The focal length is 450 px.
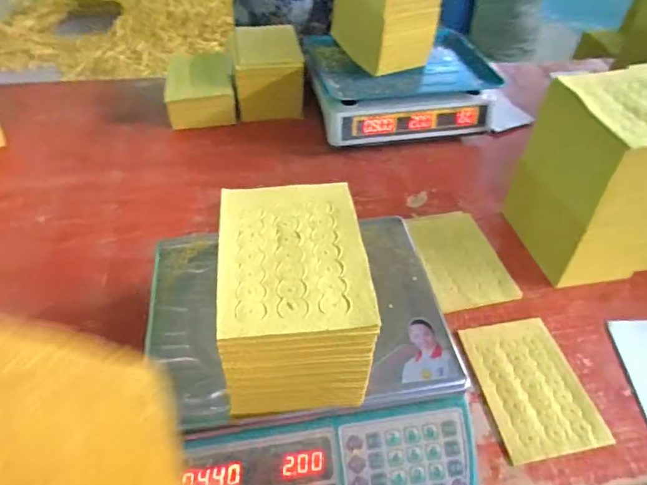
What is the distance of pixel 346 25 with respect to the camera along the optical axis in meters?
0.816

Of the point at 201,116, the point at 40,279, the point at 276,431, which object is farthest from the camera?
the point at 201,116

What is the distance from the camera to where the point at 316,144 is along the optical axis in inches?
31.76

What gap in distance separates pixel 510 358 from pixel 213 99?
2.087ft

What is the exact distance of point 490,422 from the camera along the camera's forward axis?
19.25 inches

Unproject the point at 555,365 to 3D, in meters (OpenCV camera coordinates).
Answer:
(0.277, 0.147, 0.533)

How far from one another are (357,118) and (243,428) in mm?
542

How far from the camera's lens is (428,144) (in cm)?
84.0

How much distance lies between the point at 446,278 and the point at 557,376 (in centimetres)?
17.4

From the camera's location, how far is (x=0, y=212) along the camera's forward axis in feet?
2.208

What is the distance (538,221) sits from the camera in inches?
24.77

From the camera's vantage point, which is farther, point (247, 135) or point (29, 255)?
point (247, 135)

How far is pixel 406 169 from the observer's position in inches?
30.46

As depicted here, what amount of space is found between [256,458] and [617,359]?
1.465 ft

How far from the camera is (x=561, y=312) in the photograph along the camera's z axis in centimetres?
59.5

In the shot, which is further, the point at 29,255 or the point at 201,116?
the point at 201,116

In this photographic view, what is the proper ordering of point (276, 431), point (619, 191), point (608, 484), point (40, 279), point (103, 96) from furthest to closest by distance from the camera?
point (103, 96), point (40, 279), point (619, 191), point (608, 484), point (276, 431)

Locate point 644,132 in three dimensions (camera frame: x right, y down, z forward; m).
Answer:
(0.348, -0.120, 0.484)

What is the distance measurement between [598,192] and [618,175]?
1.14 inches

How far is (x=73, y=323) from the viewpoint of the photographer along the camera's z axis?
57.1 cm

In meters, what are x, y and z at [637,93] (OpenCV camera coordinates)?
(0.381, -0.181, 0.542)

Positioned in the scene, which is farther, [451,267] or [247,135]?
[247,135]

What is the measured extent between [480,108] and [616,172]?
355mm
